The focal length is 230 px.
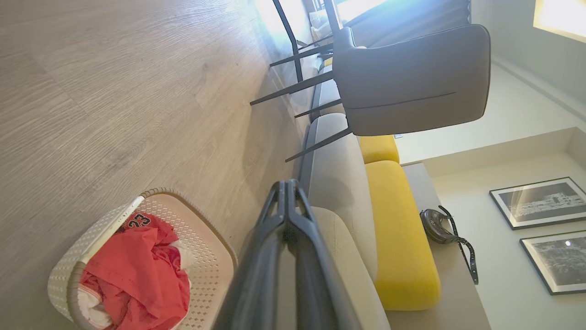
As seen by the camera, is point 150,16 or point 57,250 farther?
point 150,16

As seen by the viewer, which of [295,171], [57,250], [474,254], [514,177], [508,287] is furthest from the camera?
[514,177]

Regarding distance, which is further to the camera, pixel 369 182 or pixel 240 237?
pixel 369 182

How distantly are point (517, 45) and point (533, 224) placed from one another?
2.523 m

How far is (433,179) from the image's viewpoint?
245.3 cm

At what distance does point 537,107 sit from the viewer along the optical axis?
2.283 m

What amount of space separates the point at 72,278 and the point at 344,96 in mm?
990

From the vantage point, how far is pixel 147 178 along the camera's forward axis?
0.529 meters

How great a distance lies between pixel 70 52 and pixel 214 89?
442mm

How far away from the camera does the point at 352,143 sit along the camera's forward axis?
155.4cm

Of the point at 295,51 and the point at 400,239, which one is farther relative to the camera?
the point at 295,51

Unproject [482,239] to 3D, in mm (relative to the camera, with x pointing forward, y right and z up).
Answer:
(1832, 1618, -706)

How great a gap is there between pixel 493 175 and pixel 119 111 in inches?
119.18

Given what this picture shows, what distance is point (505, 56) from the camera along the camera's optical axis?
3.099 m

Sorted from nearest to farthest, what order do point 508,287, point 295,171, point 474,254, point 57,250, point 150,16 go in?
point 57,250
point 150,16
point 295,171
point 508,287
point 474,254

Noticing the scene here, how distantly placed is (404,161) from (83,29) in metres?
2.573

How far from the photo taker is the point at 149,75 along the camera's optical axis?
60.3 centimetres

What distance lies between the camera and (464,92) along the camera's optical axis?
81.0cm

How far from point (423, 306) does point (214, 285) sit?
1462mm

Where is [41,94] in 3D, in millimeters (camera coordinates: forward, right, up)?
(380, -450, 112)

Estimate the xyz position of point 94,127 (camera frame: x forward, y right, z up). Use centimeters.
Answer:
(45.3, -40.8, 6.1)

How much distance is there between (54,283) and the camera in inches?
11.50

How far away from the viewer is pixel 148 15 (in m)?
0.648
